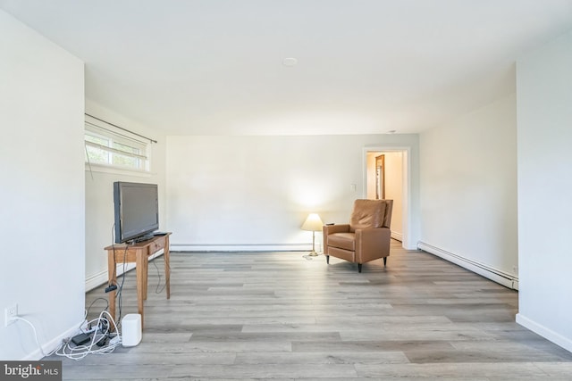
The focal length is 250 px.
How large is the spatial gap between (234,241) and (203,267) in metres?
1.03

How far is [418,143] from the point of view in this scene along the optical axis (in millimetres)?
4719

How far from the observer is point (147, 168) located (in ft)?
13.7

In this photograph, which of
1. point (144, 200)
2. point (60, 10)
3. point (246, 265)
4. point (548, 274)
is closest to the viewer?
point (60, 10)

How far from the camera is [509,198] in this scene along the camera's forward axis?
2.87m

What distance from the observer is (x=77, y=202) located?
1979 millimetres

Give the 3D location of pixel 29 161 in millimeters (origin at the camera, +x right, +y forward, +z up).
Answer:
(-1659, 1619, 191)

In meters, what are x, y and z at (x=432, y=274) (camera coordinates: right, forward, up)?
(1.96, 3.35, -1.13)

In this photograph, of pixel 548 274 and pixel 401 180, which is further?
pixel 401 180

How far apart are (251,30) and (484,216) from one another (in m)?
3.49

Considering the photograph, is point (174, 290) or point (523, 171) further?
point (174, 290)

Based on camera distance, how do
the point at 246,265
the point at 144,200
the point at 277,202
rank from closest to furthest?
1. the point at 144,200
2. the point at 246,265
3. the point at 277,202

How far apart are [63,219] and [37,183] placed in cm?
32

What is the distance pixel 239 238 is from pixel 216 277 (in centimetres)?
143

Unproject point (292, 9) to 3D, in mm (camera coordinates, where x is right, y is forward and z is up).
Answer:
(39, 1467, 1065)

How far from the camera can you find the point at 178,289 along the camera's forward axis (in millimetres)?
2887

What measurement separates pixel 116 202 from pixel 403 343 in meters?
2.48

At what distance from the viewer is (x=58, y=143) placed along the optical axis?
182 centimetres

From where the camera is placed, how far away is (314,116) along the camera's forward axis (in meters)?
3.50

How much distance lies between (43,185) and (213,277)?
212 centimetres

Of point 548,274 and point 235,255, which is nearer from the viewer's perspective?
point 548,274

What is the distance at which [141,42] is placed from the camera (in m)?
1.78

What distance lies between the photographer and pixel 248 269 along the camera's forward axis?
11.9 feet
